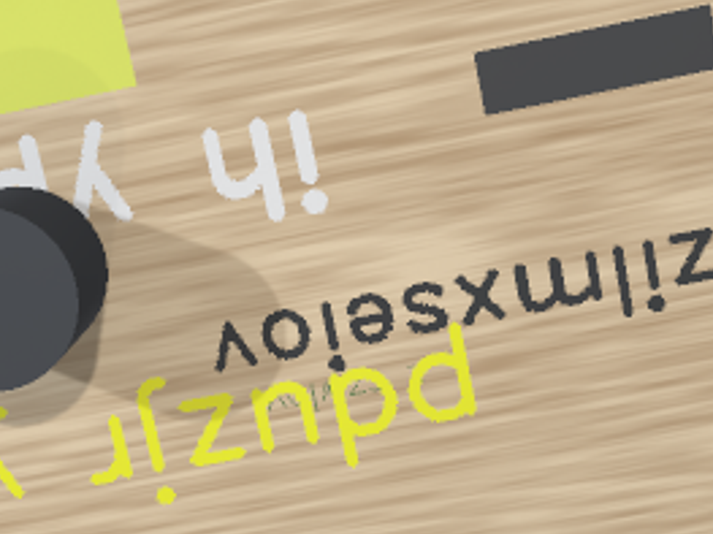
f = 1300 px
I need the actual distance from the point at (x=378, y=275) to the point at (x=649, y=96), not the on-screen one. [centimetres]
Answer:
5.7 cm
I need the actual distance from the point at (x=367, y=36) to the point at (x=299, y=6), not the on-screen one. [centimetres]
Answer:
1.3 cm
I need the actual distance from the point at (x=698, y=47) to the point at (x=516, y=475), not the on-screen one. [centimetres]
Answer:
8.3 cm
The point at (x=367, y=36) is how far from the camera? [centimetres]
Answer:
22.6 cm
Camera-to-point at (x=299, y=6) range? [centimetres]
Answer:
22.6 cm
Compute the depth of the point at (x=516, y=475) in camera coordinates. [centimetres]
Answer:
24.2 cm
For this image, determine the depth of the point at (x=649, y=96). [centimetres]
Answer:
22.7 cm
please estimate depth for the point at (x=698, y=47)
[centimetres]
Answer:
22.6 cm
